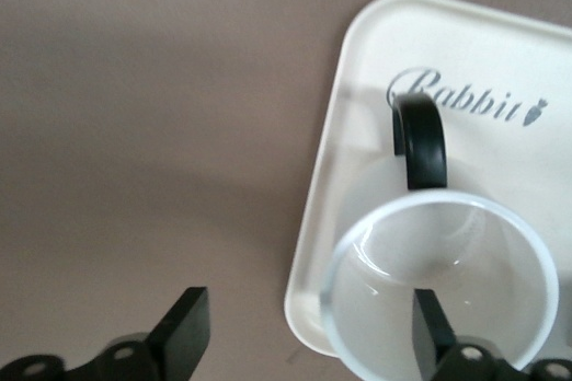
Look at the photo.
From the camera's perspective, if the gripper moves sideways to knock the handle aside, is the gripper side closest to the handle its right or left?
Answer: right
A helper must lay a rope straight from the camera to one object. Which requires the shortest rope, the cup or the handle?
Answer: the handle
If you swept your eyes up from the bottom edge of the picture, which of the handle or the cup would you come to first?
Answer: the cup
Suppose one were moved onto the camera's line of sight to the other, both keeping their distances. Which of the handle or the cup would do the blocking?
Answer: the handle
